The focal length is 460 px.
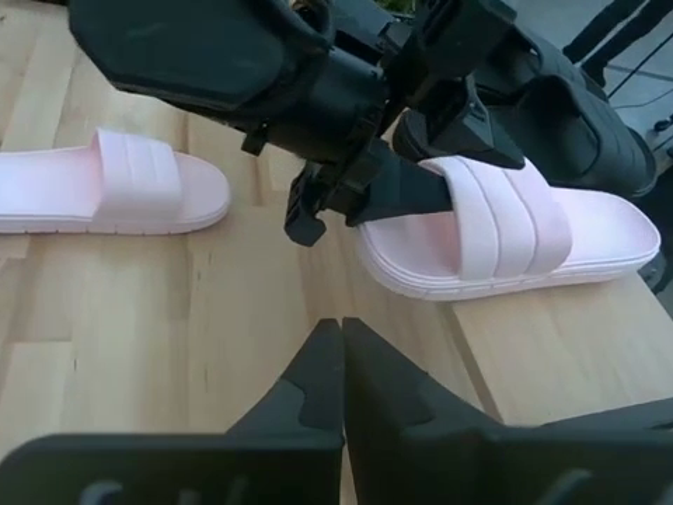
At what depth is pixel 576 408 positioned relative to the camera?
284 mm

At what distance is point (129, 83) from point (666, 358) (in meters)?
0.380

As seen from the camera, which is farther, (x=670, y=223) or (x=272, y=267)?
(x=670, y=223)

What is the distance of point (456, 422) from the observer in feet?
0.202

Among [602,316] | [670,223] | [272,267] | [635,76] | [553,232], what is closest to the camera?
[553,232]

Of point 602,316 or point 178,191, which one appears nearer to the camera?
point 602,316

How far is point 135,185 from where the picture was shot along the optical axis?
38.8cm

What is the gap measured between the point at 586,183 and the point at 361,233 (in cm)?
22.0

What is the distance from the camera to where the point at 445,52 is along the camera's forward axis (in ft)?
0.615

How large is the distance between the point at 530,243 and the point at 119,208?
1.069 feet

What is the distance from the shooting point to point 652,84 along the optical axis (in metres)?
3.380

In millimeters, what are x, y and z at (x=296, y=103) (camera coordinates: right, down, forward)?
(-18, -66, 201)

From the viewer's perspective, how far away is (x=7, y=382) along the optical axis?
0.315 meters

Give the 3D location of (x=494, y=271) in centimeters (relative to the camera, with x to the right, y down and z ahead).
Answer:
(9.5, 1.2, 28.6)

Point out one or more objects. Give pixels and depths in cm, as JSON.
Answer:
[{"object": "loose pink slide", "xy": [86, 181], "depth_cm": 40.0}]

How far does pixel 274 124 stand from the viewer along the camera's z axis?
0.209 meters

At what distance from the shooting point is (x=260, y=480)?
36 mm

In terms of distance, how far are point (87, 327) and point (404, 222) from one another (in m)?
0.268
